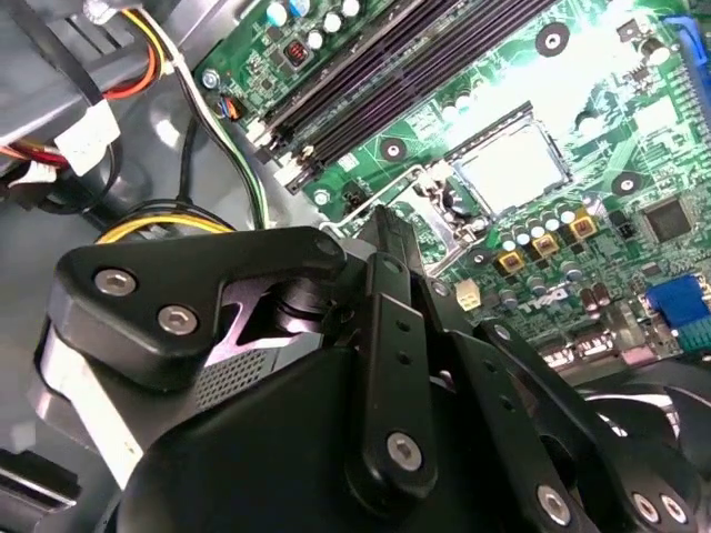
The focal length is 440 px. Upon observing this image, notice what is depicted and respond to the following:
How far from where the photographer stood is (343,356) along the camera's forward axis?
3.41 inches

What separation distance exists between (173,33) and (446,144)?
0.13 metres

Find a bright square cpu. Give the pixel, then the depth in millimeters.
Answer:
(510, 168), 192 millimeters

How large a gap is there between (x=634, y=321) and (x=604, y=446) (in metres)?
0.16

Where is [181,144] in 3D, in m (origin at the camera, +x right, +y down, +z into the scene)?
(-0.088, -0.060, 0.223)

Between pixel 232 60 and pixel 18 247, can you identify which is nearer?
pixel 232 60

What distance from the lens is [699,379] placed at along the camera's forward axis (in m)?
0.18

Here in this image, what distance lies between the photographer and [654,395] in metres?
0.19

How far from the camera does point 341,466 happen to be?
6.5 cm

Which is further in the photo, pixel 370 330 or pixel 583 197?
pixel 583 197

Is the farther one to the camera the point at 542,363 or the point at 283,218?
the point at 283,218

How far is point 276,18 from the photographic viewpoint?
0.17m

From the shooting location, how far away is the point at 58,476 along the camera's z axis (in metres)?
0.14

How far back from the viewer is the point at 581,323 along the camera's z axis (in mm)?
251

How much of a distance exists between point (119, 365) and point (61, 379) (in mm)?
15

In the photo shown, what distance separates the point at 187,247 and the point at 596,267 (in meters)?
0.21

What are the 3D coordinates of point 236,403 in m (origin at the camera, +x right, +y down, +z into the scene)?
(-0.018, 0.022, 0.067)

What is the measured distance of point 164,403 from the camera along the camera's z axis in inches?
2.85
